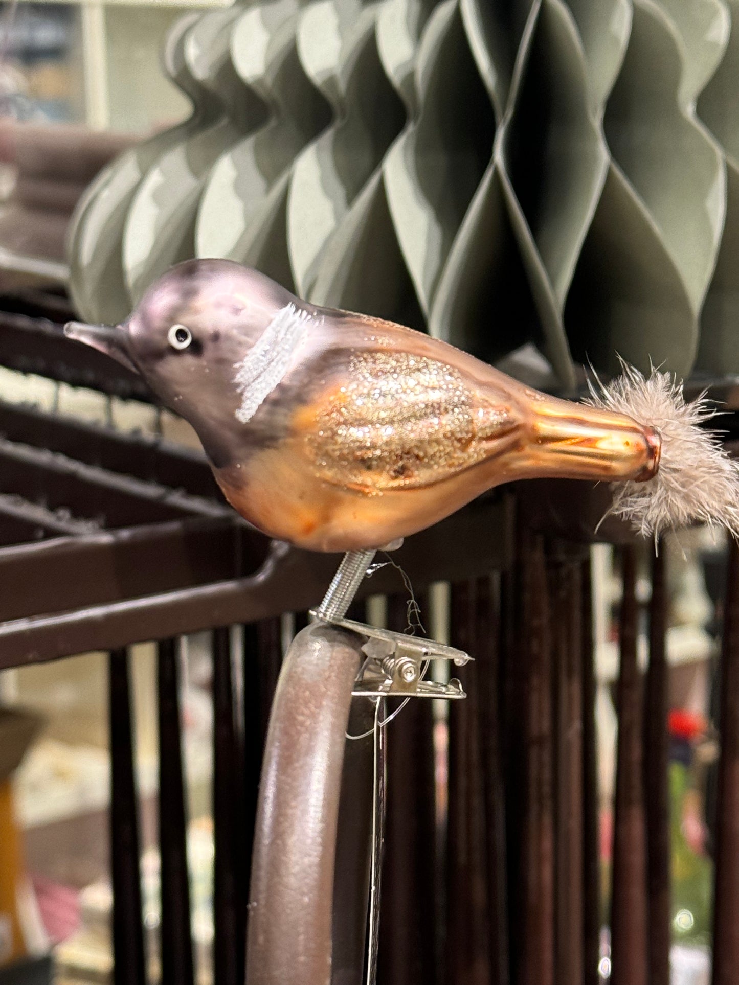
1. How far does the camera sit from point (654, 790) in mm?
about 434 mm
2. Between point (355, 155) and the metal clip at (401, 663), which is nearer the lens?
the metal clip at (401, 663)
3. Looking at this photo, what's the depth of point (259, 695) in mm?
about 406 mm
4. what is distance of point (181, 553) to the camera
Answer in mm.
about 367 mm
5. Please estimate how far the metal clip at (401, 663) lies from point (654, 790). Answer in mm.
about 131 mm
